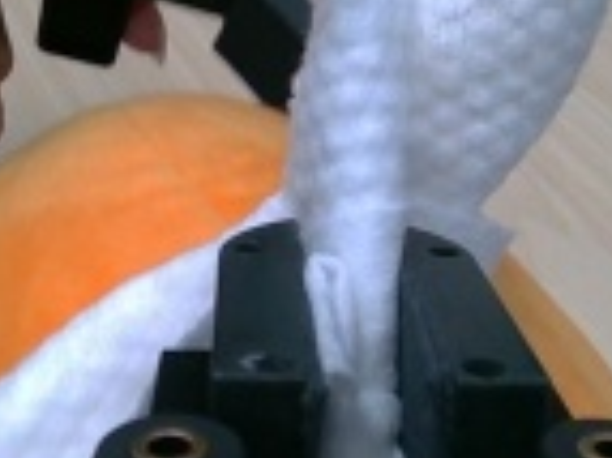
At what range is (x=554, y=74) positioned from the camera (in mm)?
107

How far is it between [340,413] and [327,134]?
2.9cm

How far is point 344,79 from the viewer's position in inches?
3.82

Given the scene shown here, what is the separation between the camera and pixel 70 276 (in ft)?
0.383

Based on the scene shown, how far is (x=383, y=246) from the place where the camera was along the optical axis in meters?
0.094

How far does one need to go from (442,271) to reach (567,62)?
0.032 meters

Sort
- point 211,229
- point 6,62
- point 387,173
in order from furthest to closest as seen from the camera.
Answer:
point 6,62
point 211,229
point 387,173

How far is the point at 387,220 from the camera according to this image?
3.73 inches

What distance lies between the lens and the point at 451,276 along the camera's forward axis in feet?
0.300

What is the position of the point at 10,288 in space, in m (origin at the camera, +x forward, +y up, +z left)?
(0.117, -0.008, 0.038)

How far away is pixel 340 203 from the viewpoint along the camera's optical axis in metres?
0.095

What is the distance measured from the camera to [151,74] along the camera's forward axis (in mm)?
350

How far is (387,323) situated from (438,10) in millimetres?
36

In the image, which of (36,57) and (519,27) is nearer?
(519,27)

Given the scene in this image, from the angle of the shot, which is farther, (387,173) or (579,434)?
(387,173)

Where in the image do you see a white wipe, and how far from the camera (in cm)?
(408,79), 10.0 cm

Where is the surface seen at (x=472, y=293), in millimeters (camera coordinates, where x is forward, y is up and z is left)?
(88, -6, -15)
